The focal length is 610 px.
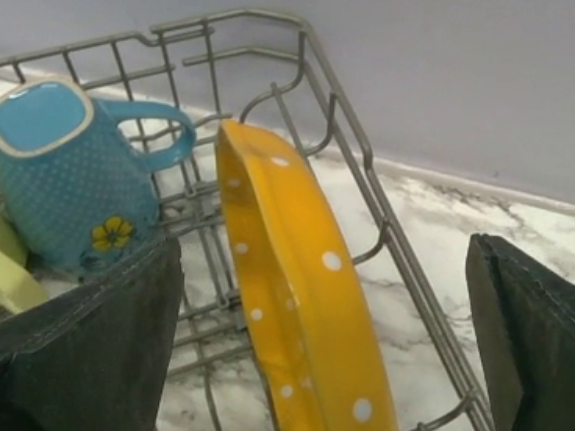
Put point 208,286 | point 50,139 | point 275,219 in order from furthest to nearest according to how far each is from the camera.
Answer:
point 208,286 → point 50,139 → point 275,219

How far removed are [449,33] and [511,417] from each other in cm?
29.4

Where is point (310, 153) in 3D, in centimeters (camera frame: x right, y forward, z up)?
(1.6, 41.9, 4.2)

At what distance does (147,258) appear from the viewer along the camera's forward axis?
0.134 metres

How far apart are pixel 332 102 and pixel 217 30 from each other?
0.336 feet

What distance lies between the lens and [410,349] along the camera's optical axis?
381mm

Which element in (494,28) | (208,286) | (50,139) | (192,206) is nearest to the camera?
(50,139)

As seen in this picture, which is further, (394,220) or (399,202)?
(399,202)

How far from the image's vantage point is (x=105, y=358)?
0.359 feet

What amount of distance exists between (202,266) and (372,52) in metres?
0.178

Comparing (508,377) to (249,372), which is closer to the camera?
(508,377)

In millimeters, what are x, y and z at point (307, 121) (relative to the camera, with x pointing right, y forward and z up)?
(15, 445, 69)

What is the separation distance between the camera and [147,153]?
40.9 centimetres

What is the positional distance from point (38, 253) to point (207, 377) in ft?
0.406

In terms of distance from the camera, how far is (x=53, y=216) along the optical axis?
34.2cm

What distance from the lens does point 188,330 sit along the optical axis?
0.388m

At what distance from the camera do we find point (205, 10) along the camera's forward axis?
40.9 cm

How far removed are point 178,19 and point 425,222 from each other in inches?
8.76

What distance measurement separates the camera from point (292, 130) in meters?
0.410

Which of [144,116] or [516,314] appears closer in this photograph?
[516,314]

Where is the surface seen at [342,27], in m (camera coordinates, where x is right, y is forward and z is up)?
(0.035, 0.385, 0.121)

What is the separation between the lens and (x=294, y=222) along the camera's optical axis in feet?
0.663

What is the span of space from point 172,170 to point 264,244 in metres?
0.130
